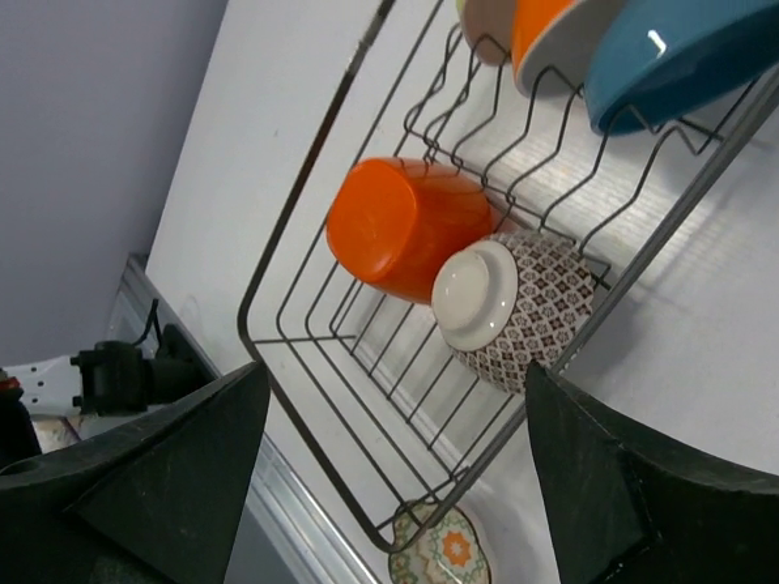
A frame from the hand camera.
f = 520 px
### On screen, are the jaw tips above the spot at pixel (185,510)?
yes

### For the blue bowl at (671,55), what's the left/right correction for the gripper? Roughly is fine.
12 cm to the right

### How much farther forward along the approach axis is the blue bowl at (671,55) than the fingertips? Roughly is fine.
approximately 15 cm

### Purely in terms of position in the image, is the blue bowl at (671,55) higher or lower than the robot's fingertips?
higher

